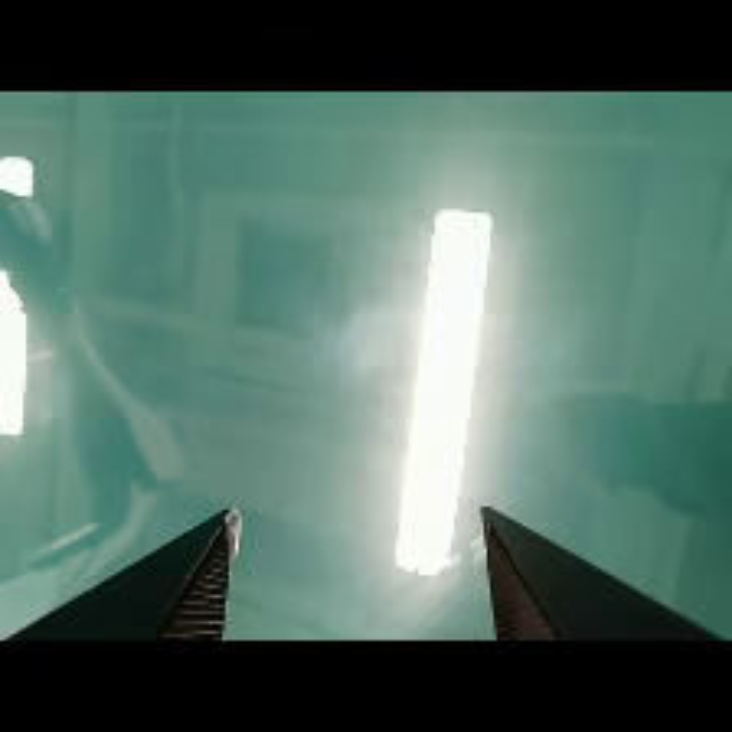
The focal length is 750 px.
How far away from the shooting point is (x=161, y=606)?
120mm

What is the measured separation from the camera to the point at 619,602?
114mm

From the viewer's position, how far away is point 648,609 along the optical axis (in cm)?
11.2

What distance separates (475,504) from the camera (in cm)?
28.6

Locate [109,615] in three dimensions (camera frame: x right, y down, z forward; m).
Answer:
(-0.032, 0.032, 0.114)

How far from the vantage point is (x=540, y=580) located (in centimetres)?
12.6

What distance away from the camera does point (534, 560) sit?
132 mm

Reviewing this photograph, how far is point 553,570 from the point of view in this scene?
0.415 ft

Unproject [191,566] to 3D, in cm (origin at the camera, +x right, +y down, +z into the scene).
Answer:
(-2.3, 2.9, 13.3)

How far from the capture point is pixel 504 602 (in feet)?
0.485

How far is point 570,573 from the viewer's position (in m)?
0.125
